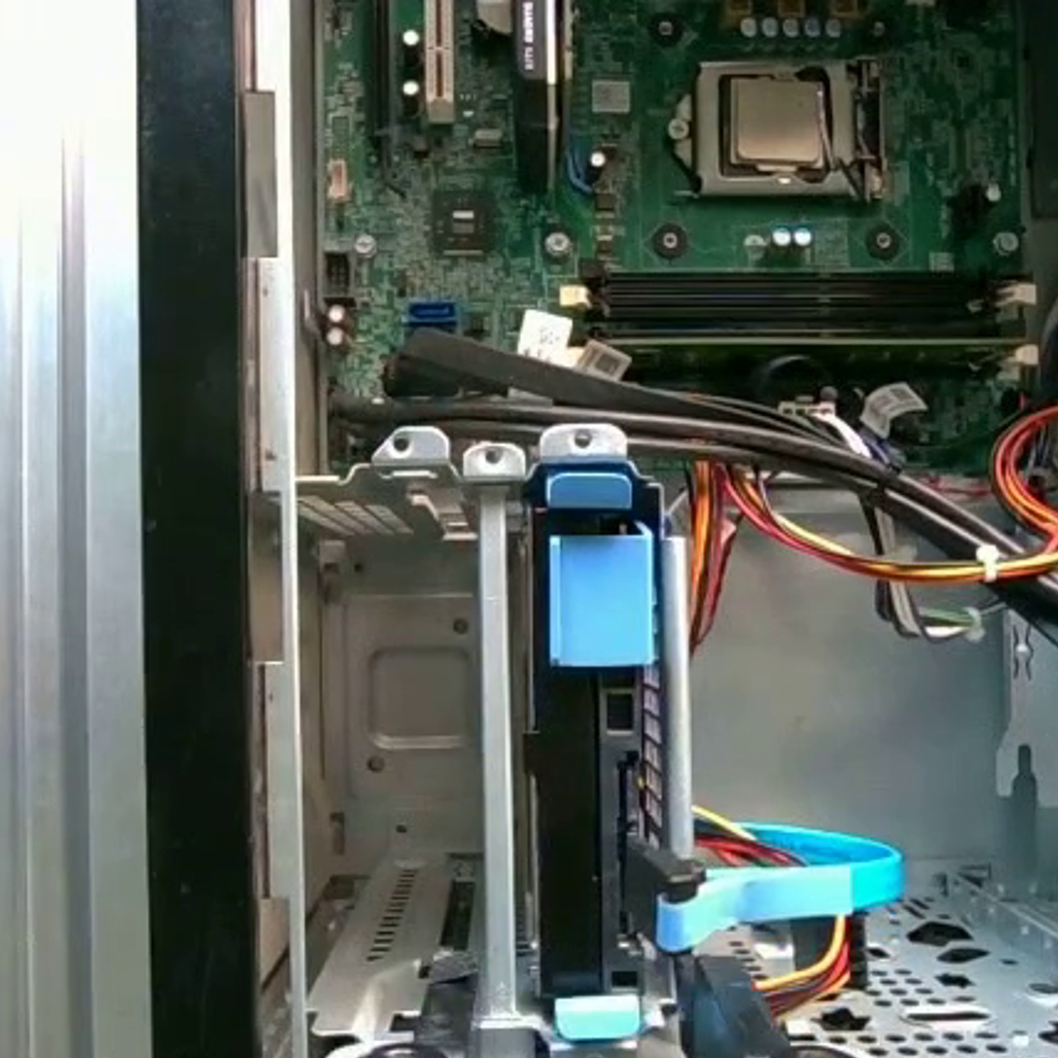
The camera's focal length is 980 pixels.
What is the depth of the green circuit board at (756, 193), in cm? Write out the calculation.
Physical size ~ 24.2 cm
Edge pixels: (324, 198), (1018, 190)
Size in the image = sqrt((1018 - 324)**2 + (198 - 190)**2) = 694 px
Distance = focal length * physical size / size in the image = 980 * 24.2 / 694 = 34.2 cm
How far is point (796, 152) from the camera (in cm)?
33.2
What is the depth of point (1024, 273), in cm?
32.8
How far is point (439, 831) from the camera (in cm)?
34.6
